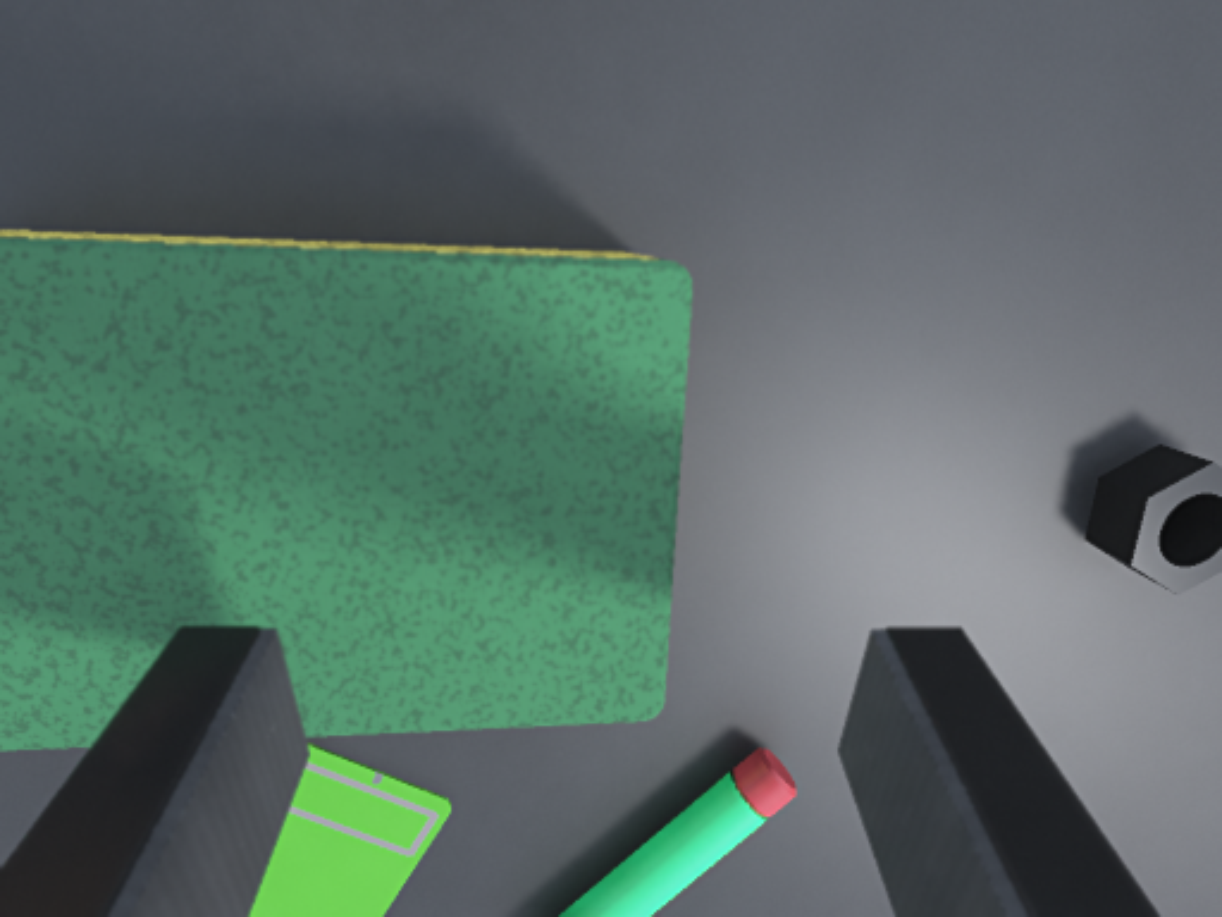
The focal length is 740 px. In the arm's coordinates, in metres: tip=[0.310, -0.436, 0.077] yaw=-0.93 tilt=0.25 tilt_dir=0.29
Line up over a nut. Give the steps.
Nut: at (1144, 507)
Where the gripper would land: (567, 611)
Error right in the image ≈ 0.118 m
Error up in the image ≈ 0.003 m
Image right, in the arm's axes = (cos(yaw), sin(yaw)) = (cos(-0.93), sin(-0.93)) = (0.598, -0.802)
Image up, in the arm's axes = (-sin(yaw), cos(yaw)) = (0.802, 0.598)
Move = error right * image right + error up * image up = 0.118 * (0.598, -0.802) + 0.003 * (0.802, 0.598) = (0.073, -0.093) m
Target = tip + move = (0.310, -0.436) + (0.073, -0.093) = (0.383, -0.529) m
Distance to move = sqrt(0.073^2 + (-0.093)^2) = 0.118 m
Lined up already (within 0.02 m)? 0.118 >= 0.02, so no
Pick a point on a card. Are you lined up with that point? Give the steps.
Card: at (347, 841)
Where the gripper would land: (567, 611)
Error right in the image ≈ -0.047 m
Error up in the image ≈ -0.076 m
Image right, in the arm's axes = (cos(yaw), sin(yaw)) = (cos(-0.93), sin(-0.93)) = (0.598, -0.802)
Image up, in the arm's axes = (-sin(yaw), cos(yaw)) = (0.802, 0.598)
Move = error right * image right + error up * image up = -0.047 * (0.598, -0.802) + (-0.076) * (0.802, 0.598) = (-0.089, -0.008) m
Target = tip + move = (0.310, -0.436) + (-0.089, -0.008) = (0.221, -0.444) m
Distance to move = sqrt((-0.089)^2 + (-0.008)^2) = 0.089 m
Lined up (within 0.02 m)? 0.089 >= 0.02, so no
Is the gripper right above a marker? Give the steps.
Marker: at (690, 841)
Where the gripper would land: (567, 611)
Error right in the image ≈ 0.029 m
Error up in the image ≈ -0.074 m
Image right, in the arm's axes = (cos(yaw), sin(yaw)) = (cos(-0.93), sin(-0.93)) = (0.598, -0.802)
Image up, in the arm's axes = (-sin(yaw), cos(yaw)) = (0.802, 0.598)
Move = error right * image right + error up * image up = 0.029 * (0.598, -0.802) + (-0.074) * (0.802, 0.598) = (-0.042, -0.068) m
Target = tip + move = (0.310, -0.436) + (-0.042, -0.068) = (0.268, -0.504) m
Distance to move = sqrt((-0.042)^2 + (-0.068)^2) = 0.080 m
Lined up (within 0.02 m)? 0.080 >= 0.02, so no
